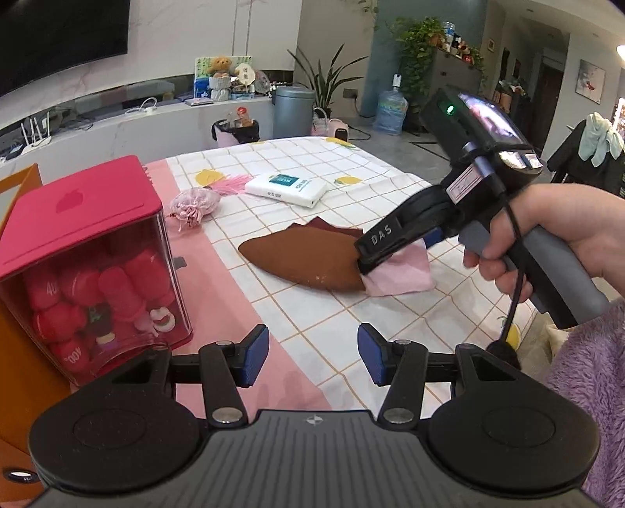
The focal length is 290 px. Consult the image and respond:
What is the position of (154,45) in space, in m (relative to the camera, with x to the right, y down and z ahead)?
(-0.935, -1.262, 1.172)

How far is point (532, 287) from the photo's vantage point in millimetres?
151

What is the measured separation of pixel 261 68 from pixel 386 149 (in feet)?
3.58

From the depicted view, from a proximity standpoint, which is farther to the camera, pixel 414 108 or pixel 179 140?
pixel 414 108

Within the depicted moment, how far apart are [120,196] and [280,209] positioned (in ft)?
0.78

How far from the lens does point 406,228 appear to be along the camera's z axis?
0.19 metres

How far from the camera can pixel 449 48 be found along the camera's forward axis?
2.19 meters

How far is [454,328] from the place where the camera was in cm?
23.8

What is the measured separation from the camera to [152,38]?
1128 mm

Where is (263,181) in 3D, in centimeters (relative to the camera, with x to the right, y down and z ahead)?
(-7.0, -10.9, 39.2)

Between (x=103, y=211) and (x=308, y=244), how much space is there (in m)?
0.20

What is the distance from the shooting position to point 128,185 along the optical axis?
14.9cm

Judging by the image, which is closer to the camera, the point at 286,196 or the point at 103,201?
the point at 103,201

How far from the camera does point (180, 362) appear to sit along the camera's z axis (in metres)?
0.09

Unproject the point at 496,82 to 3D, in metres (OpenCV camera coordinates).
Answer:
(2.964, -2.894, 3.408)

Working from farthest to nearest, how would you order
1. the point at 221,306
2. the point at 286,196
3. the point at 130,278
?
1. the point at 286,196
2. the point at 221,306
3. the point at 130,278

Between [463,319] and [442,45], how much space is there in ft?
10.19

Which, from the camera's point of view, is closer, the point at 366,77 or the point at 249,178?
the point at 249,178

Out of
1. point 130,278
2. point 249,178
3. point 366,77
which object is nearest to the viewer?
point 130,278

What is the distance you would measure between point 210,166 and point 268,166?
0.10 m

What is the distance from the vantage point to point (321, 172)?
1.550 feet

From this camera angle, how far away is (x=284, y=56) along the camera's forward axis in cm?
171.3

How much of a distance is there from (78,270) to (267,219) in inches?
9.35
